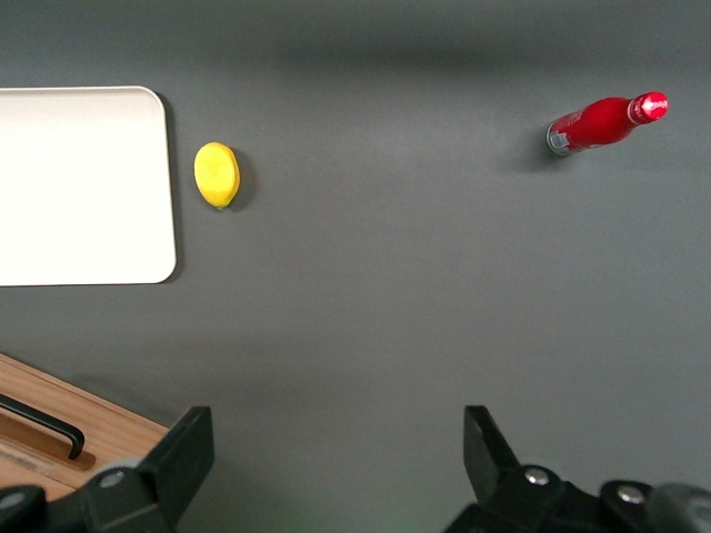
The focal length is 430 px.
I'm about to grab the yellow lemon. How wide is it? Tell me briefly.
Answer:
0.056 m or so.
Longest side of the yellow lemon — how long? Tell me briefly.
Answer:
Roughly 0.084 m at its longest.
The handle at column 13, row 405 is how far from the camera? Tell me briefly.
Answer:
Looks like 0.515 m.
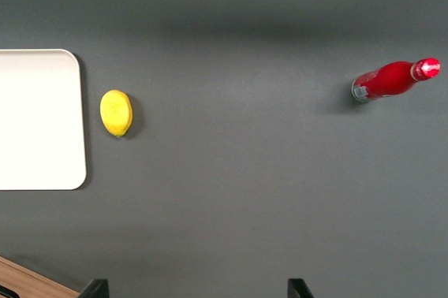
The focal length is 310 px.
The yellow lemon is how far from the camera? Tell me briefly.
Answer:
Looks like 0.559 m.
